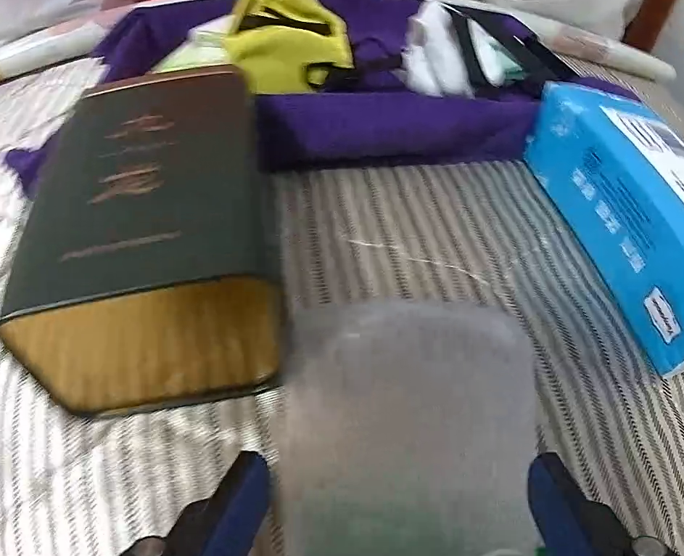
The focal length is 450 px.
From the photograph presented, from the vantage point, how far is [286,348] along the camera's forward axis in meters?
0.159

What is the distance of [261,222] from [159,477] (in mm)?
87

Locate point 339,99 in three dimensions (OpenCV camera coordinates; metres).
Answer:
(-0.003, -0.086, 0.202)

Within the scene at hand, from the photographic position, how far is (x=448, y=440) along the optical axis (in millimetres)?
141

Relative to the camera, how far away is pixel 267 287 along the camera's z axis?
0.107 m

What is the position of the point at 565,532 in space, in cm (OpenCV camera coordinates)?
(4.6, 5.2, 7.3)

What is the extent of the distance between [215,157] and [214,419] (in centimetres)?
8.3

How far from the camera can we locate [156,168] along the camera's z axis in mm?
121

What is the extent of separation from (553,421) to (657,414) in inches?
2.30

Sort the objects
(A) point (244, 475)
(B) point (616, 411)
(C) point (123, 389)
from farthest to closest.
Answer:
1. (B) point (616, 411)
2. (C) point (123, 389)
3. (A) point (244, 475)

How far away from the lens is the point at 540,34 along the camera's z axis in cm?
39.3

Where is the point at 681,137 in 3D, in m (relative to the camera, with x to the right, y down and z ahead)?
(0.351, -0.168, 0.358)

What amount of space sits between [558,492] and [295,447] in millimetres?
84

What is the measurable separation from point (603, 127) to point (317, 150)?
14.1cm

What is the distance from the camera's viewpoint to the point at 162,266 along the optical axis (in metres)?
0.099

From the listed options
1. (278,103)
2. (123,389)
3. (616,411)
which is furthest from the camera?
(278,103)

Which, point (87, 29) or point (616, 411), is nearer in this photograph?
point (616, 411)

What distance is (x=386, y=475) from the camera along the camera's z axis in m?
0.133

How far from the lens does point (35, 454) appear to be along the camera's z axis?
0.405 feet

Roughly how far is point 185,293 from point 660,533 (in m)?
0.185

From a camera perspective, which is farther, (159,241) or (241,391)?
(241,391)

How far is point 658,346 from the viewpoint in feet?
0.522
